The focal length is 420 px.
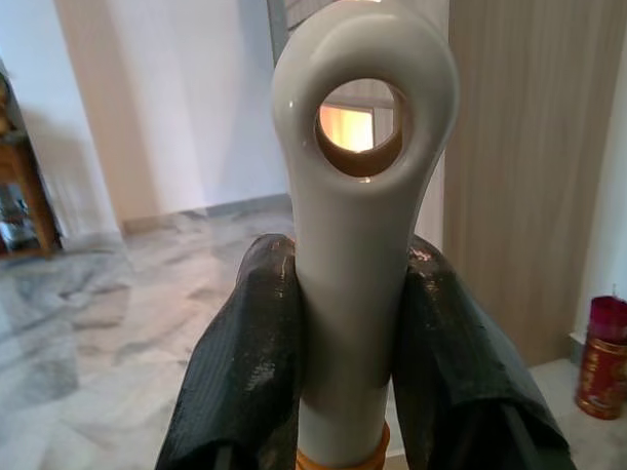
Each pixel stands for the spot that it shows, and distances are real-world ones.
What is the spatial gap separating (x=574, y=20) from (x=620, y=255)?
0.54 metres

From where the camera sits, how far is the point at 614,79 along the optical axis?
0.91m

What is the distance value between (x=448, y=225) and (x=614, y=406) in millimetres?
590

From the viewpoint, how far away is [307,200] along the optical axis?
0.216ft

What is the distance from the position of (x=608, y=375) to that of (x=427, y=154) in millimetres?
1139

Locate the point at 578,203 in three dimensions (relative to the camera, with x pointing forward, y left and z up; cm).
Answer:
(100.2, -64.1, 7.6)

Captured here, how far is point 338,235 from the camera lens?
6.5 centimetres

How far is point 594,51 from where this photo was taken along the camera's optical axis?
882 mm

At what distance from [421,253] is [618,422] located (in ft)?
4.00

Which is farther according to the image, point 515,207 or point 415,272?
point 515,207

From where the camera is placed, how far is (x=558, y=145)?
0.93m

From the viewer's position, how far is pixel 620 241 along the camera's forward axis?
0.98m

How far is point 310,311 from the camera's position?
2.91 inches

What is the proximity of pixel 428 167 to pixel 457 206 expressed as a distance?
0.89 m

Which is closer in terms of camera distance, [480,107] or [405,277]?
[405,277]

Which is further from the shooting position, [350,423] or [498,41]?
[498,41]

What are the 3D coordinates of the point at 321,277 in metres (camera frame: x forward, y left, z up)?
(0.070, -0.001, -0.007)

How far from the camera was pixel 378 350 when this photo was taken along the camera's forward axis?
3.06 inches

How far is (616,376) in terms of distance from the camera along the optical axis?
0.94m

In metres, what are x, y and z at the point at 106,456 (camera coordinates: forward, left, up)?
(1.009, 0.505, -0.539)
